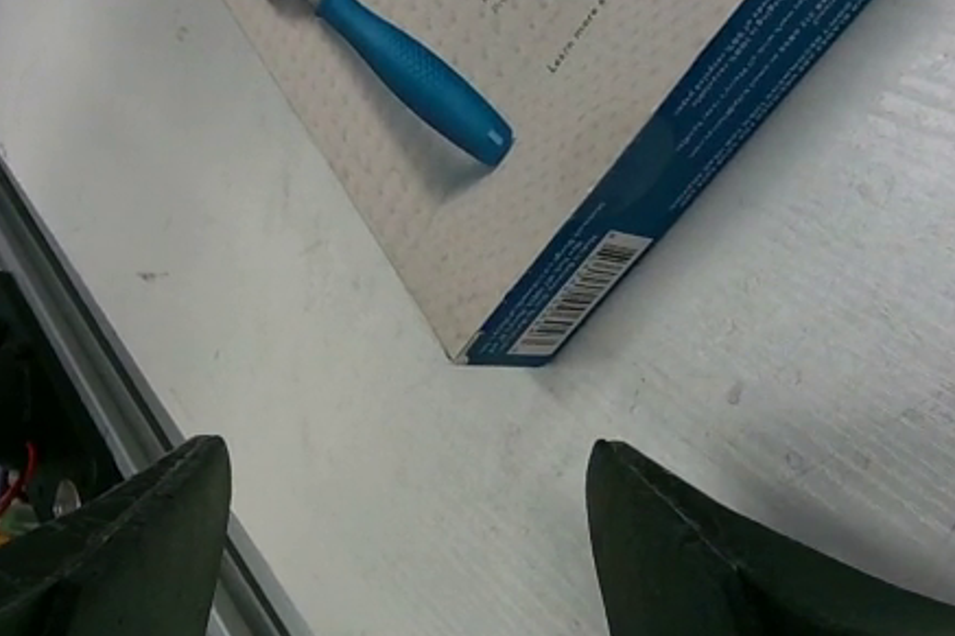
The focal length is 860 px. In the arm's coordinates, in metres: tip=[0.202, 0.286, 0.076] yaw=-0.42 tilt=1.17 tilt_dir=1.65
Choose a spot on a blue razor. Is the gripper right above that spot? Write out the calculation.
Blue razor: pixel (409, 71)
Where the gripper would land: (630, 434)
Error right in the picture ≈ -0.032 m
Error up in the picture ≈ 0.084 m
Picture right, in the arm's axes = (cos(yaw), sin(yaw)) = (cos(-0.42), sin(-0.42)) = (0.913, -0.408)
Picture up, in the arm's axes = (-sin(yaw), cos(yaw)) = (0.408, 0.913)
Move = error right × picture right + error up × picture up = -0.032 × (0.913, -0.408) + 0.084 × (0.408, 0.913) = (0.005, 0.090) m
Goal = tip + move = (0.202, 0.286) + (0.005, 0.090) = (0.207, 0.376) m
Distance to move = √(0.005² + 0.090²) = 0.090 m
Lined up (within 0.02 m)? 0.090 ≥ 0.02, so no
